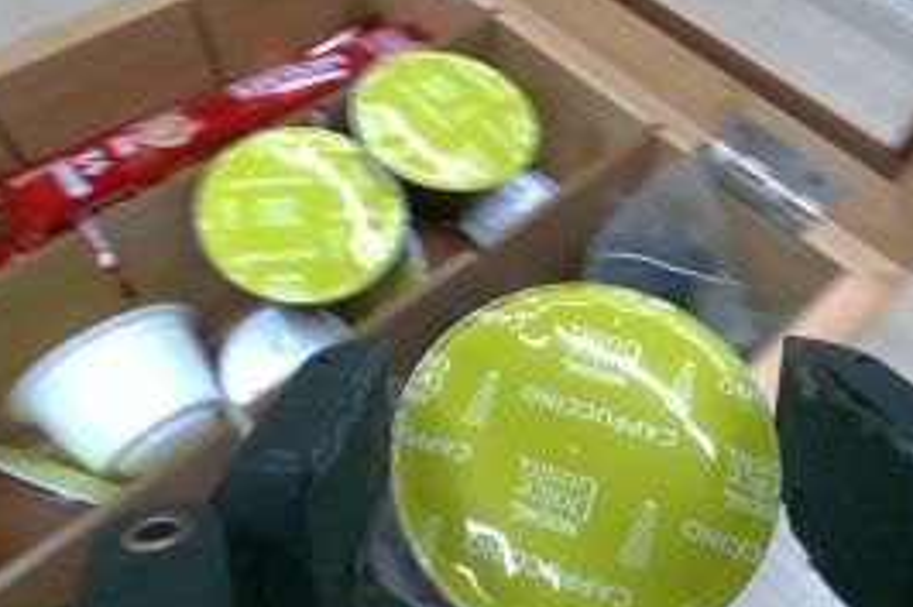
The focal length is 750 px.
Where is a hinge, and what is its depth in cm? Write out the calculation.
Pixel: (777, 183)
Edges: (710, 138), (825, 214)
Span in pixels = sqrt((825 - 710)^2 + (214 - 138)^2) = 138 px
Real span ≈ 3.8 cm
Distance from the camera = focal length * real span / span in pixels = 750 * 3.8 / 138 = 20.7 cm
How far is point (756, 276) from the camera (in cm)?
21.6
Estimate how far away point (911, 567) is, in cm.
7.0
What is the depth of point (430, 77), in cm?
22.0
